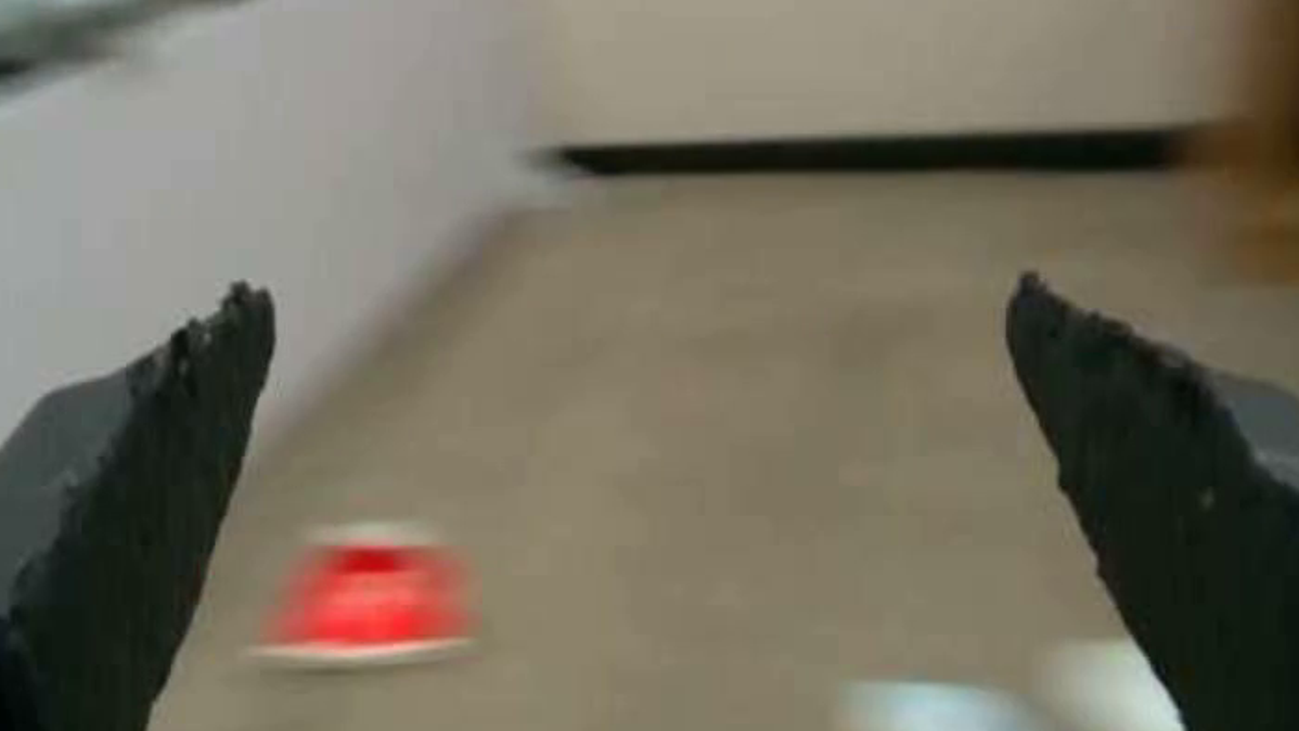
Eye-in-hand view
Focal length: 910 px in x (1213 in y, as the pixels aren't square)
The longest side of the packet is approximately nineteen centimetres.
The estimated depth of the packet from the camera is eighty-eight centimetres.
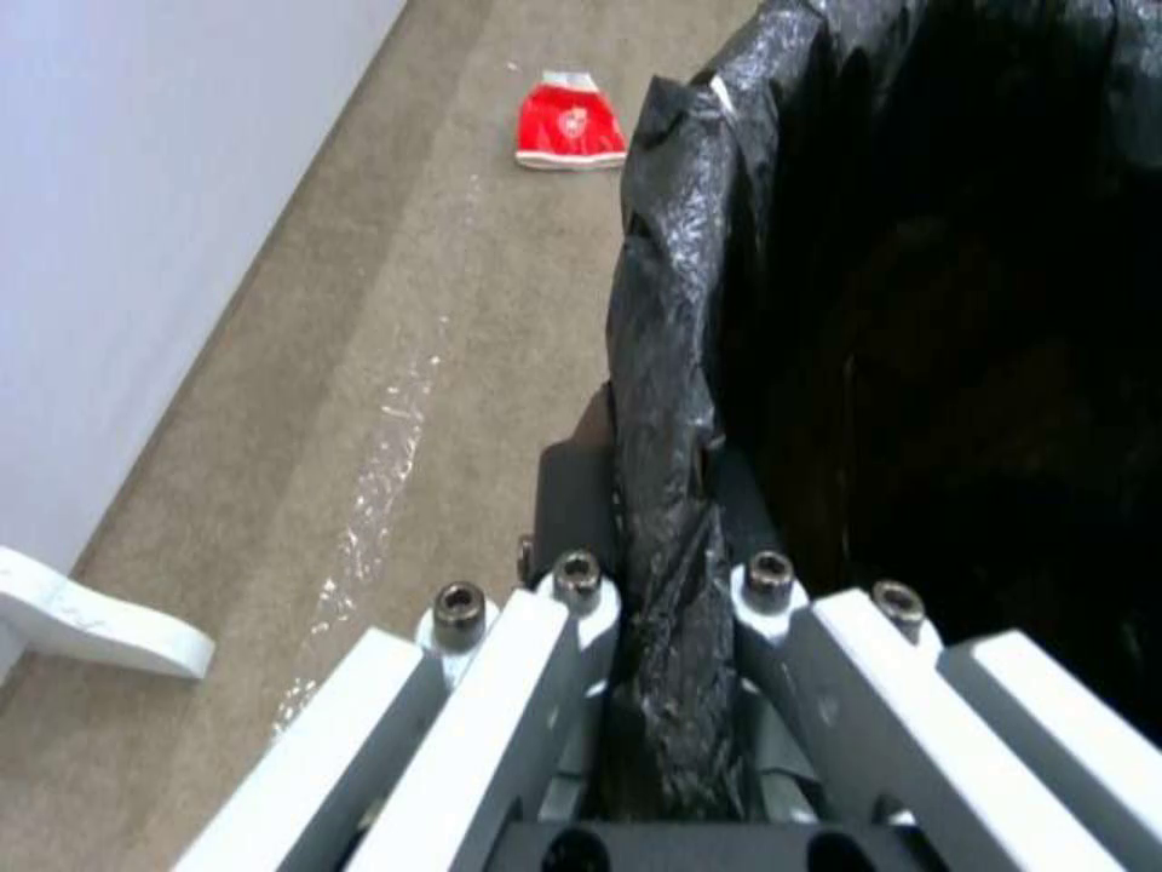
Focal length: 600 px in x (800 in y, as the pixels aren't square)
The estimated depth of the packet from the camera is eighty-seven centimetres.
